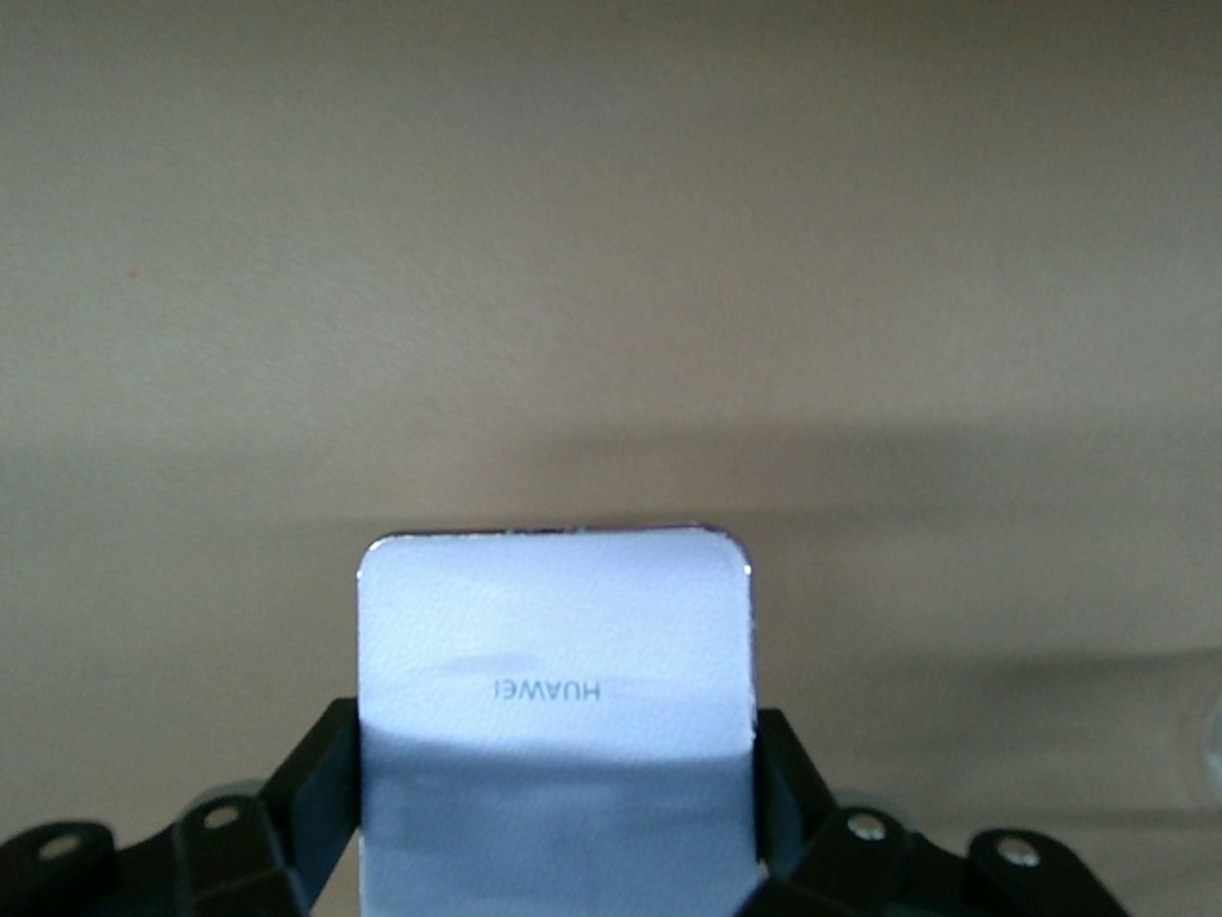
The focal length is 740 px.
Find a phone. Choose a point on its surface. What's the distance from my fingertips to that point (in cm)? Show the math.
Where the fingertips would meet: at (567, 730), depth: about 16.4 cm
Phone: at (558, 688), depth: about 13.4 cm
Ahead = object depth - fingertip depth = 13.4 - 16.4 = -3.0 cm
Right of the fingertips: about 0.0 cm
Down from the fingertips: about -1.8 cm
Straight-line distance = sqrt(ahead^2 + right^2 + down^2) = sqrt((-3.0)^2 + 0.0^2 + (-1.8)^2) = 3.5 cm
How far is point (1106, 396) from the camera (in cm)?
21.0
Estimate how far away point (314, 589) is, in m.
0.22
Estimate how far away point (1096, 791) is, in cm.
22.1
